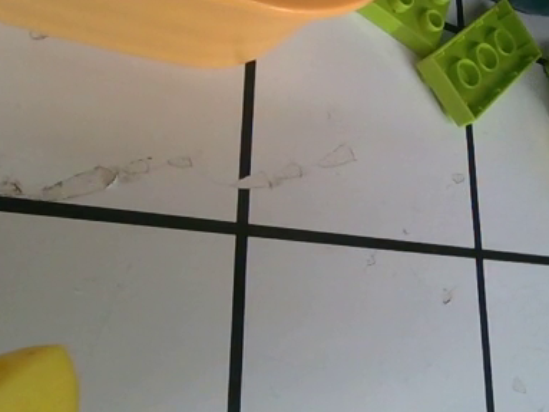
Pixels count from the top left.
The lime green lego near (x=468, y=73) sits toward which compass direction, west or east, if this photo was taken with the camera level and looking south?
west
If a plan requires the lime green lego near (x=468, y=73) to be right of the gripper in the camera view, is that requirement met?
yes
